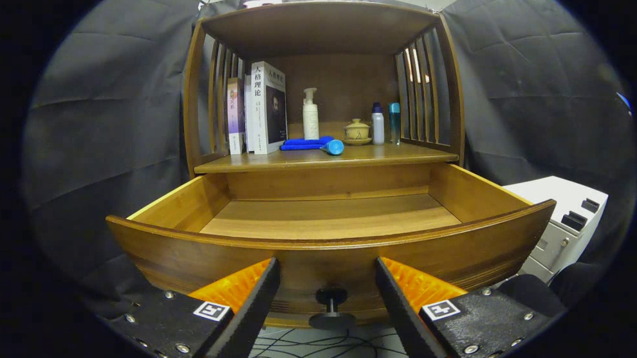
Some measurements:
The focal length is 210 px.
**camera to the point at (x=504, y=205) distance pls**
20.3 centimeters

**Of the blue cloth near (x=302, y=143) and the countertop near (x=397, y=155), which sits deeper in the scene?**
the blue cloth

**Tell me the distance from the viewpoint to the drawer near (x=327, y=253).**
14.4 centimeters

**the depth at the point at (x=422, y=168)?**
44.5 centimeters

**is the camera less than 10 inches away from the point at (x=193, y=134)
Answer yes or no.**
no

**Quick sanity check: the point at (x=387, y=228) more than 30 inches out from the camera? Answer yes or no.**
no

